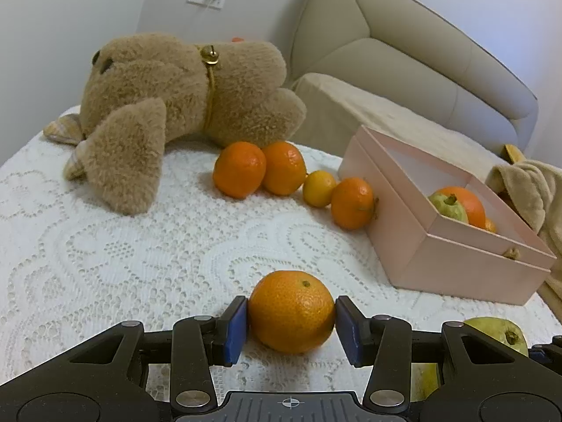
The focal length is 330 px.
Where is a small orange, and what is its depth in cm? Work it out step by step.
Pixel: (284, 176)
Edge pixels: (283, 195), (285, 142)
Span in the image = √((285 - 283)² + (195 - 142)²) = 53 px
Actual span ≈ 4.7 cm
Distance = focal length × actual span / span in the image = 330 × 4.7 / 53 = 29.3 cm
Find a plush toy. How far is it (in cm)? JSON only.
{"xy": [155, 89], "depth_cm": 21.7}
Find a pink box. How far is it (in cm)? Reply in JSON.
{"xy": [428, 251], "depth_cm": 22.3}
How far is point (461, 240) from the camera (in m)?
0.223
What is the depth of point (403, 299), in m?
0.232
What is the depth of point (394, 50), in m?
1.375
